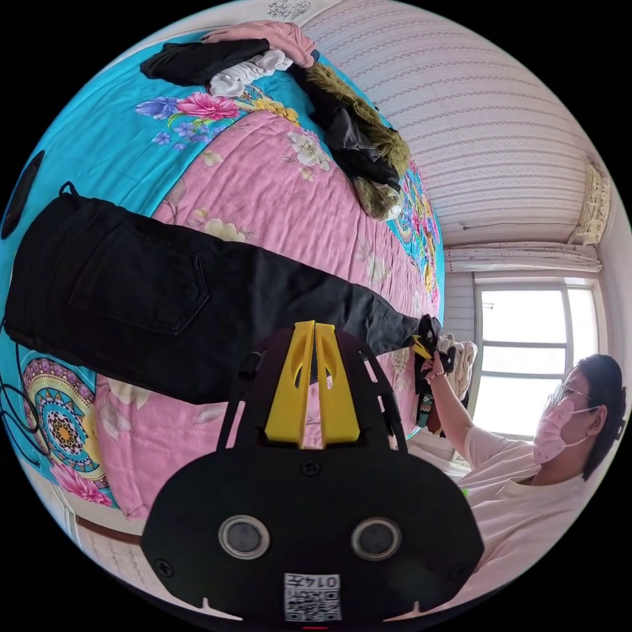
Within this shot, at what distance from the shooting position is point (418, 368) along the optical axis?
78.5 cm

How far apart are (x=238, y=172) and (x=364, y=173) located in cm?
34.3

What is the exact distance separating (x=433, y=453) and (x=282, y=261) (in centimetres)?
220.4

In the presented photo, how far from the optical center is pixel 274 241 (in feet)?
0.847

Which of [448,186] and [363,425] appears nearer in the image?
[363,425]

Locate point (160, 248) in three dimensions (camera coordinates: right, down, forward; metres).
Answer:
(-0.168, -0.078, 0.146)

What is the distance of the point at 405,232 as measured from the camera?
696mm

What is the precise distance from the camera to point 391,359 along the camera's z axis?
59.6 centimetres

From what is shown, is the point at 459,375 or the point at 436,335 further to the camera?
the point at 436,335

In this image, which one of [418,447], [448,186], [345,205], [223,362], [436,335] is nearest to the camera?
[223,362]

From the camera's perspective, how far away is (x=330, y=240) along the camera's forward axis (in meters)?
0.349

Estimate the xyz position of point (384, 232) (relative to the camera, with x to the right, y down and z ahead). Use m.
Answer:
(0.218, -0.288, 0.538)

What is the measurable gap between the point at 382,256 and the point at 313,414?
465 mm

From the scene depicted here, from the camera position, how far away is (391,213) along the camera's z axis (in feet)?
1.436

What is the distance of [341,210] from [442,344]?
747mm

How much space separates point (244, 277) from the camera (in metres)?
0.215

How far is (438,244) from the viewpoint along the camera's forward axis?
4.183 ft

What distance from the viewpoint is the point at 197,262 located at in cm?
17.7

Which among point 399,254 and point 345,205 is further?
point 399,254

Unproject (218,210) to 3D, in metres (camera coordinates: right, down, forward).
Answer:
(-0.130, -0.146, 0.199)

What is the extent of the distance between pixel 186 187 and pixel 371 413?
0.299 m

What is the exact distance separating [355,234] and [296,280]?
235mm

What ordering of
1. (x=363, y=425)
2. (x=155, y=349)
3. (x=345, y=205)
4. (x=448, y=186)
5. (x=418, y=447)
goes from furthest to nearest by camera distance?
(x=418, y=447) → (x=448, y=186) → (x=345, y=205) → (x=155, y=349) → (x=363, y=425)
